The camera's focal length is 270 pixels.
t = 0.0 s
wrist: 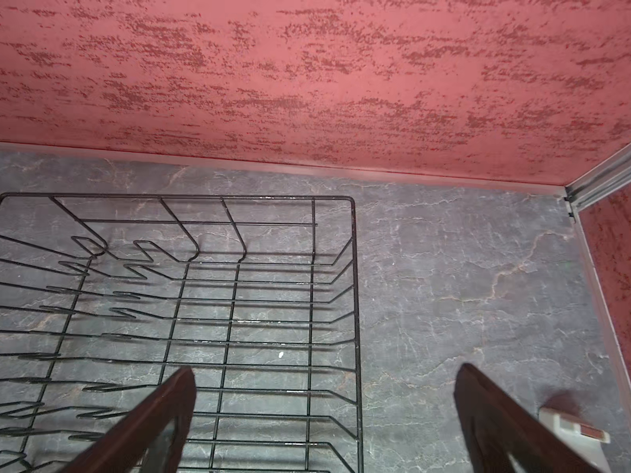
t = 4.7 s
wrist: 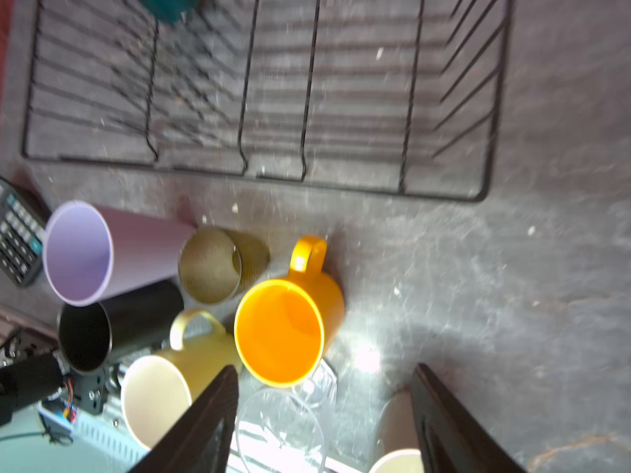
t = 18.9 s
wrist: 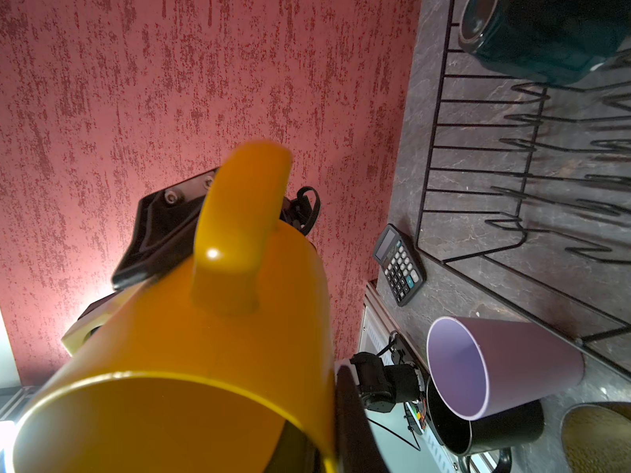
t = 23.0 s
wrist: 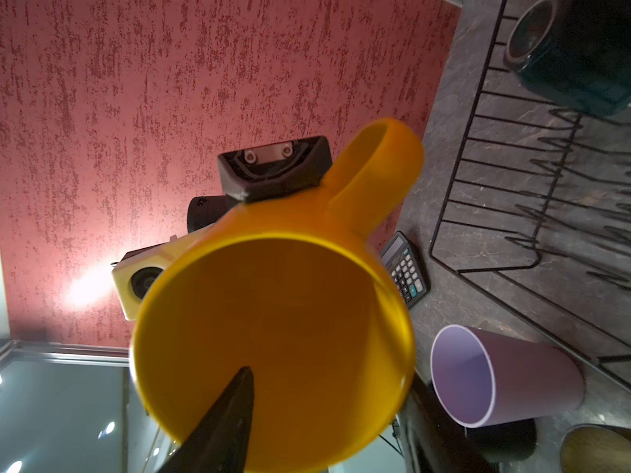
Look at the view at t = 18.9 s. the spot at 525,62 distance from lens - 230 millimeters
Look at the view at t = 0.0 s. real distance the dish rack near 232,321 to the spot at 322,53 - 345 millimeters
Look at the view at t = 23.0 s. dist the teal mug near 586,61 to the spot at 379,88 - 483 millimeters
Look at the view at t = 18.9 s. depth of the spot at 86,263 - 659 millimeters
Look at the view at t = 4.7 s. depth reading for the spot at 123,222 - 251 millimeters
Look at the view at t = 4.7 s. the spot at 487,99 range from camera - 261 millimeters
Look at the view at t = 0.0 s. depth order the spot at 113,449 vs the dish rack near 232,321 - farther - the dish rack near 232,321
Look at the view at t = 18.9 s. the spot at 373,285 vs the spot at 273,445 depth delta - 689 millimeters
